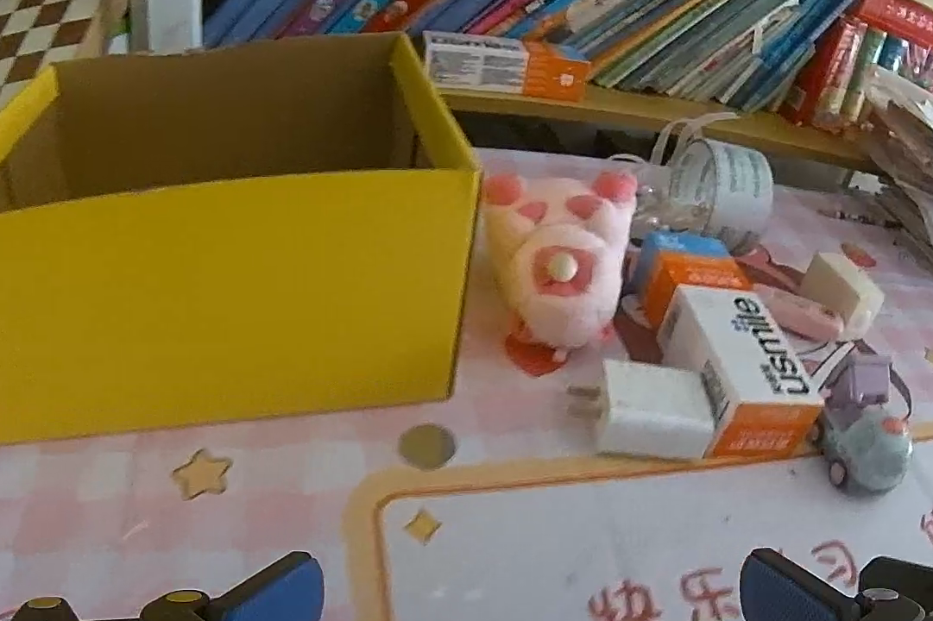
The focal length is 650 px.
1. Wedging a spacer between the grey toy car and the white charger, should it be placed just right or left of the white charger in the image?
right
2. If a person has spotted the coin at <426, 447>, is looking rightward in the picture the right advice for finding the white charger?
yes
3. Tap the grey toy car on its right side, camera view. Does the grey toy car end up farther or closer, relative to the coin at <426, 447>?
closer
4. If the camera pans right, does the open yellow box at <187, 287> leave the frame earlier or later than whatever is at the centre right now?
earlier
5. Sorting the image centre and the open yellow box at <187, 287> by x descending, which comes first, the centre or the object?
the centre
